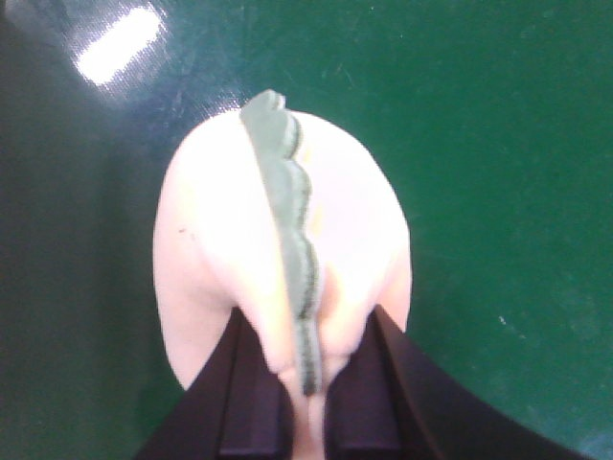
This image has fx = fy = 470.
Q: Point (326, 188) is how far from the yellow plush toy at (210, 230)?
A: 28 millimeters
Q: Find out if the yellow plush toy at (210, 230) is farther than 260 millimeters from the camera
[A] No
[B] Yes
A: A
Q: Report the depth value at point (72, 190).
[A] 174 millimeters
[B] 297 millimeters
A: A
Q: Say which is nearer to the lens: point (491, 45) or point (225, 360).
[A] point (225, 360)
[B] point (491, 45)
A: A
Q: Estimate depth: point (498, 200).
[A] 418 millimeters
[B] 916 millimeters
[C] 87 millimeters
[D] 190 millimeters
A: D
